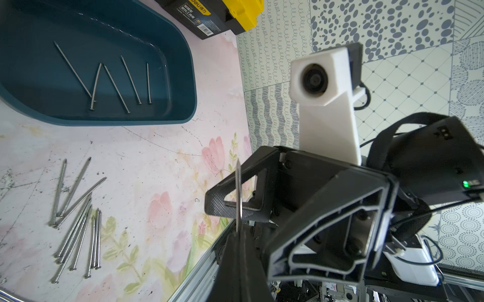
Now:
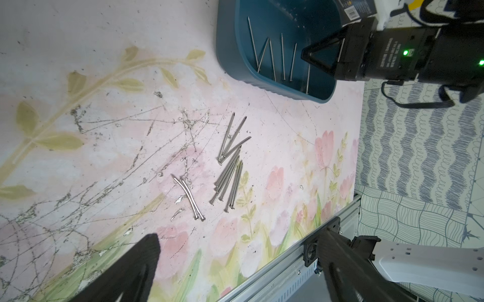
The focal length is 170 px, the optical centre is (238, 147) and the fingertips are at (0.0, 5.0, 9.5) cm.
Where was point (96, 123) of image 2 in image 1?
out of view
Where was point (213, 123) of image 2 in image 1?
[27, 184]
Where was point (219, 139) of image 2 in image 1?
[46, 200]
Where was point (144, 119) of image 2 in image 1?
out of view
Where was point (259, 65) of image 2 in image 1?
[93, 95]
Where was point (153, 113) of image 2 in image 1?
out of view
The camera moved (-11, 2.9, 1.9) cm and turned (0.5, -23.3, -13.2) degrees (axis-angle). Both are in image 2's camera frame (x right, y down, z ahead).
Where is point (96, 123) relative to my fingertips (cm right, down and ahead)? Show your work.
Match in image 1: out of view, so can't triangulate
Depth by eye ~ 17.0 cm
Right of the camera ~ -14.3 cm
Down from the camera ~ -2.2 cm
Offset = (right, down, depth) - fingertips = (-14.3, -2.2, 17.0) - (0.0, 5.0, 9.5) = (-14.3, -7.2, 7.5) cm
Between the fingers? no
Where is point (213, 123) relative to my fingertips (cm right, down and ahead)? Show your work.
Match in image 1: (27, 184)
Lens distortion: small
Without the rotation = (27, 184) rotated by (-0.5, 23.3, 13.2) degrees = (146, 146)
Disparity in x = 146 - 213 = -67 px
Pixels from centre = 146 - 238 = -92 px
Depth = (focal length * move right - pixels from centre * move ahead) / disparity = (170 * (-11) - (-92) * 1.9) / (-67) = (-1870 - (-174.8)) / (-67) = -1695.2 / (-67) = 25.3 cm
Right of the camera ~ -3.7 cm
Down from the camera ~ -3.3 cm
Offset = (right, down, depth) - fingertips = (-3.7, -3.3, 25.3) - (0.0, 5.0, 9.5) = (-3.7, -8.3, 15.8) cm
Between the fingers? no
